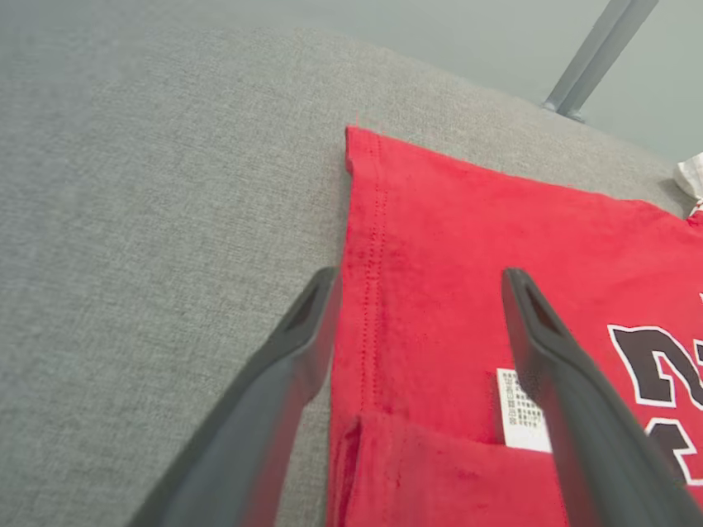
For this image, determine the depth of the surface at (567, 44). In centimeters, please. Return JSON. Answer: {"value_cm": 56.9}
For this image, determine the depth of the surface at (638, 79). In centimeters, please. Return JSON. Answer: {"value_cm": 58.8}
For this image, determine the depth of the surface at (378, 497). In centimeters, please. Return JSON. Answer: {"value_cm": 13.0}
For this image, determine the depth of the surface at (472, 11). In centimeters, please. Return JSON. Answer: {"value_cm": 55.9}
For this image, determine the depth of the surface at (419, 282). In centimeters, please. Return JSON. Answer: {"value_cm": 18.7}
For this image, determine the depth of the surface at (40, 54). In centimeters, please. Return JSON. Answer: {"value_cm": 22.6}
